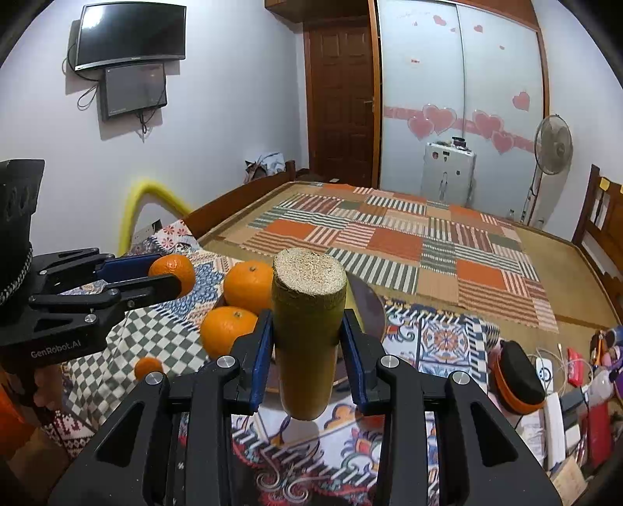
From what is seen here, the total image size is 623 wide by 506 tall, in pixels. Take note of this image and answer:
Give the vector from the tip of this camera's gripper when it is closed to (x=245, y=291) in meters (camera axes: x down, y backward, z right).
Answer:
(-0.002, -0.118, -0.063)

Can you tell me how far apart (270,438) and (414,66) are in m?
2.217

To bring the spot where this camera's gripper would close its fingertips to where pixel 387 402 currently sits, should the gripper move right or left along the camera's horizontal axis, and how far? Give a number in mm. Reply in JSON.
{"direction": "right", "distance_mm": 25}

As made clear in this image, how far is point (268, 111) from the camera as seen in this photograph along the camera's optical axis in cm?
196.2

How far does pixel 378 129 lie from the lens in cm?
170.8

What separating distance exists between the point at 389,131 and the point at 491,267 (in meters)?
1.537

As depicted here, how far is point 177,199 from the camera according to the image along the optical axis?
4.391 ft

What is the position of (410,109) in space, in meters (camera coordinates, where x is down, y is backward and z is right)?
(-1.202, -1.530, 0.851)

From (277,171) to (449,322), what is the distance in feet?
6.089

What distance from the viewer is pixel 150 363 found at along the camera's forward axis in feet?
0.628

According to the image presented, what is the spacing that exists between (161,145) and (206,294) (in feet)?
4.224

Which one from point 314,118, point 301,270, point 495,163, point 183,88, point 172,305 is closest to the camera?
point 301,270

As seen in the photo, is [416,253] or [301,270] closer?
[301,270]

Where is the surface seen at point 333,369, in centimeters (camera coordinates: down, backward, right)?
(5.8, -11.7, 1.5)

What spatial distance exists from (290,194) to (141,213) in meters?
0.868

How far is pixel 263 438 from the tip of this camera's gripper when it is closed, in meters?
0.124

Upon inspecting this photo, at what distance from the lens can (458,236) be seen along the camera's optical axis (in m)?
0.802

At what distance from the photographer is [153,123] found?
102.6cm

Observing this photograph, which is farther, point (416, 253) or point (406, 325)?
point (416, 253)

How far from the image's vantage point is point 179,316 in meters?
0.289

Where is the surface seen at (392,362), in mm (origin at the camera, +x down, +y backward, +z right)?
(37, -75, 31)

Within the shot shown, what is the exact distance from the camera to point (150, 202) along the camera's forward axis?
3.869 feet

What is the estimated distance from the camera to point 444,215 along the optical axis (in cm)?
96.5

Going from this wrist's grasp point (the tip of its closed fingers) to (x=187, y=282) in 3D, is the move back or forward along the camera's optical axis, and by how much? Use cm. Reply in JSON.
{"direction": "forward", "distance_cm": 2.6}

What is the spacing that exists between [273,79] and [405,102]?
1276mm

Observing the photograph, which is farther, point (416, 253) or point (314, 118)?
point (314, 118)

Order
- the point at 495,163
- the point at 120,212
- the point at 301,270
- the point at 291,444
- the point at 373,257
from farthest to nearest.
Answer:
the point at 495,163 > the point at 120,212 > the point at 373,257 > the point at 291,444 > the point at 301,270
